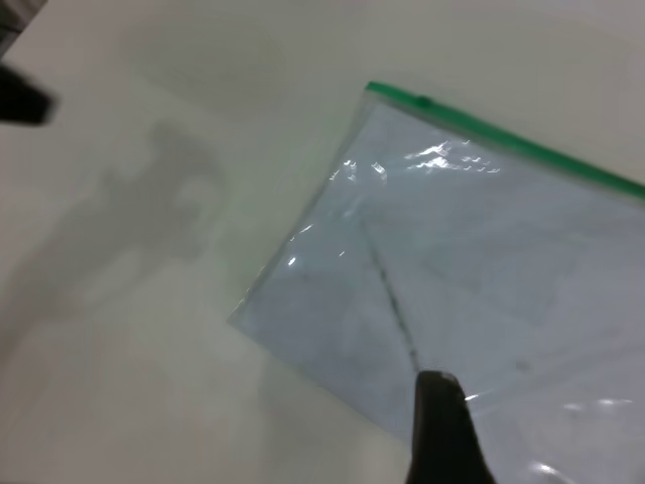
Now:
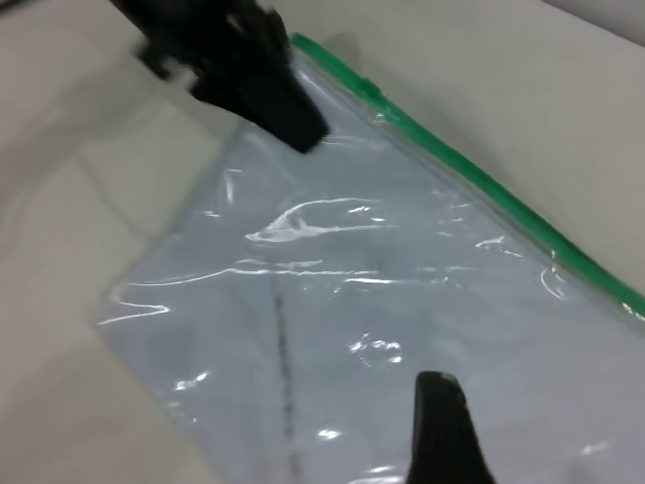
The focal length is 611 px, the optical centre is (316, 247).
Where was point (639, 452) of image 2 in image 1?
out of view
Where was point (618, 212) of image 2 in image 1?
out of view
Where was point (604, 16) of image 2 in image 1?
out of view
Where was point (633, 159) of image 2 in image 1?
out of view
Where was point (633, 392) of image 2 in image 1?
out of view
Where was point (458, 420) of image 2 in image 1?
on the gripper
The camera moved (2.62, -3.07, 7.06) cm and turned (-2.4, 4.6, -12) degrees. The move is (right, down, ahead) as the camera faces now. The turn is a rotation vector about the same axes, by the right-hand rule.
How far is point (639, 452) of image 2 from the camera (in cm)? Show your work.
In image 1: out of view, so can't triangulate
Depth ~ 31.6 cm
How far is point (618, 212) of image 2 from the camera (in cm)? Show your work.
In image 1: out of view, so can't triangulate
Depth ~ 36.5 cm
